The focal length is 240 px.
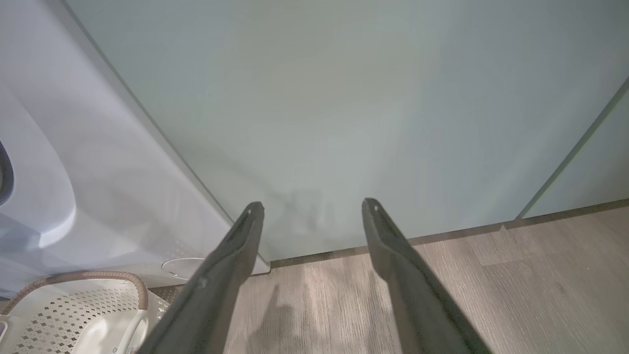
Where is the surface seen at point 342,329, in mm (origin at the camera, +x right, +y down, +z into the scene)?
(51, 251, 392)

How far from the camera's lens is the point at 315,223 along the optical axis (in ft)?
1.055

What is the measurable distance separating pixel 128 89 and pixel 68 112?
0.055 metres

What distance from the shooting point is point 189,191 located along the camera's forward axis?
250mm

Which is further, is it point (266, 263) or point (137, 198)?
point (266, 263)

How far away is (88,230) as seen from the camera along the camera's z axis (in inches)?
11.34

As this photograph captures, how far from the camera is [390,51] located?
0.161 meters

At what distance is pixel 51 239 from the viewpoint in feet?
1.005

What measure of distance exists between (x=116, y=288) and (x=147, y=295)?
4.36 inches

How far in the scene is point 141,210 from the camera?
0.876ft

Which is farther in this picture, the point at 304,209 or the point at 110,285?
the point at 110,285

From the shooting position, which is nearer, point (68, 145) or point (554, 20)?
point (554, 20)

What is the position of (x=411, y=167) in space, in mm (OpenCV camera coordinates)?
(105, -10, 253)

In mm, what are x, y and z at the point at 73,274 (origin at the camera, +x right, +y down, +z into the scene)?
(-388, 159, 374)

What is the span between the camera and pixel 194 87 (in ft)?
0.547

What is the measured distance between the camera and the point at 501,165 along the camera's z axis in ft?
0.877

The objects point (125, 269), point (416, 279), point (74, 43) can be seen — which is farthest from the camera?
point (125, 269)

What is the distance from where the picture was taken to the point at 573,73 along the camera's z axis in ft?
0.610

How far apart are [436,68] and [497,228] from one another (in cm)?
43.4

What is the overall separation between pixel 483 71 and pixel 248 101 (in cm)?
17.9

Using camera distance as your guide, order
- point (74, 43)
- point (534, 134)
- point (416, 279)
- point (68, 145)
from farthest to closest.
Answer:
point (534, 134)
point (68, 145)
point (74, 43)
point (416, 279)

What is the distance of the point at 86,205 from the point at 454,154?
39.5 cm

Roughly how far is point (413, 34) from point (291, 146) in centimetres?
12.3
